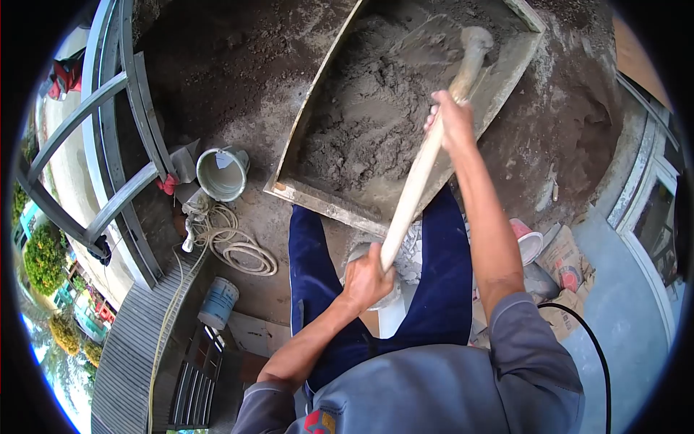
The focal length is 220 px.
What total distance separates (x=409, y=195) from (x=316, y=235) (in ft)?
1.71

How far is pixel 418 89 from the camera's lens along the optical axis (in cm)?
58.3

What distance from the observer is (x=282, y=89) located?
72.6cm

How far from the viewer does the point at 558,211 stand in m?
0.95

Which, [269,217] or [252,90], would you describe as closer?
[252,90]

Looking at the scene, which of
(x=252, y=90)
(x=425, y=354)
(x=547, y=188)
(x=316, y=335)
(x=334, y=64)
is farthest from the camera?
(x=547, y=188)

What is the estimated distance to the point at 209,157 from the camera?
0.79 meters

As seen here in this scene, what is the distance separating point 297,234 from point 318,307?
1.101 ft

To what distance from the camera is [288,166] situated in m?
0.77

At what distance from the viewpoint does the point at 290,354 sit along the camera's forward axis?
361 millimetres

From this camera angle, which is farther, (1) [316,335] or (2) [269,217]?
(2) [269,217]

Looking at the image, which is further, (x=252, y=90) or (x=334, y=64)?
(x=252, y=90)

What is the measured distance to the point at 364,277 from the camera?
0.40 meters

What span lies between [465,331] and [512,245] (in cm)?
26.4

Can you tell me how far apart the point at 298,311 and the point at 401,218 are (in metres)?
0.38

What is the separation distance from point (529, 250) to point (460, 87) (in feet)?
3.85

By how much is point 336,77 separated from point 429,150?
1.374ft

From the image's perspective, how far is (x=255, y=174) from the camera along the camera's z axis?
95.4 cm

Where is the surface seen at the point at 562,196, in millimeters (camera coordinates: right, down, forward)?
(1290, -177, 896)

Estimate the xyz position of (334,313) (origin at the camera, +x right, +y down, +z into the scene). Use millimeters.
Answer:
(-36, 168, 402)

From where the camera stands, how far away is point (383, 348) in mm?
411

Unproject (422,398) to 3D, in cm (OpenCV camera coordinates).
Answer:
(7.7, 19.2, 18.2)

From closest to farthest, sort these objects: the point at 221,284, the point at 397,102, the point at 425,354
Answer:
the point at 425,354 < the point at 397,102 < the point at 221,284
